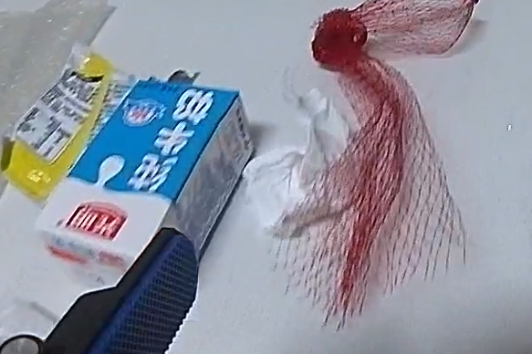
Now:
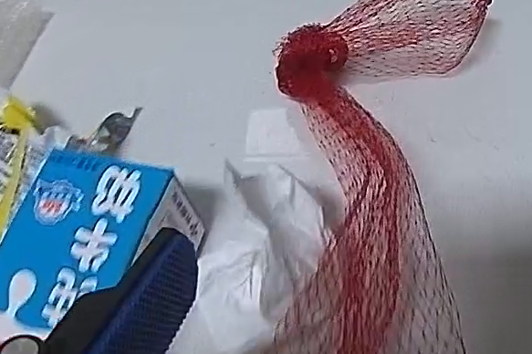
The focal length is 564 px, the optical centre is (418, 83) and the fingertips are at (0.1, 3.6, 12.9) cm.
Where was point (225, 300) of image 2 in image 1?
[270, 189]
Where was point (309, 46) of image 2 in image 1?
[339, 24]
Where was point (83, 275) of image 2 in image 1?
[164, 156]
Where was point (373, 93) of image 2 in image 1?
[387, 63]
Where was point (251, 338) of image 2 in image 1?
[290, 207]
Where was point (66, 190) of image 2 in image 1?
[151, 105]
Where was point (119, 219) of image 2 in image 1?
[195, 122]
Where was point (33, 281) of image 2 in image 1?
[121, 162]
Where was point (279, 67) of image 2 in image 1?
[315, 40]
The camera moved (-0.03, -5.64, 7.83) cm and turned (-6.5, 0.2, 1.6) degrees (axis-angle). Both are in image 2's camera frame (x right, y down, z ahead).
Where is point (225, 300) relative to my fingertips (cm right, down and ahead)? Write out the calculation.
In image 1: (270, 189)
Lens distortion: too large to triangulate
Estimated depth ≈ 18.3 cm
Right of the camera ≈ -6.9 cm
Down from the camera ≈ 7.8 cm
Offset = (right, down, depth) - fingertips = (-6.9, 7.8, 18.3) - (0.1, 3.6, 12.9) = (-7.0, 4.2, 5.4) cm
Would closing now pinch that exact spot? no
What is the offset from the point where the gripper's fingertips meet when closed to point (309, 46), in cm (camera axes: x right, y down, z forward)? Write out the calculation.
In image 1: (339, 24)
Lens distortion: small
Corrected for the turn = (339, 24) rotated by (6.5, -0.2, -1.6) degrees = (333, -39)
Disparity in y = -39 - 46 = -85 px
Pixels from centre = -39 - 83 = -122 px
Depth = (focal length · move down - pixels from centre · move ahead) / disparity = (564 · (-5.64) - (-122) · 7.83) / (-85) = (-3180.96 - (-955.26)) / (-85) = -2225.7 / (-85) = 26.2 cm
Right of the camera = (x - centre x) · depth / focal length = (309 - 418) · 26.2 / 564 = -5.1 cm
Down from the camera = (y - centre y) · depth / focal length = (46 - 83) · 26.2 / 564 = -1.7 cm
Offset = (right, down, depth) - fingertips = (-5.1, -1.7, 26.2) - (0.1, 3.6, 12.9) = (-5.2, -5.3, 13.3) cm
Would closing now pinch that exact spot? no
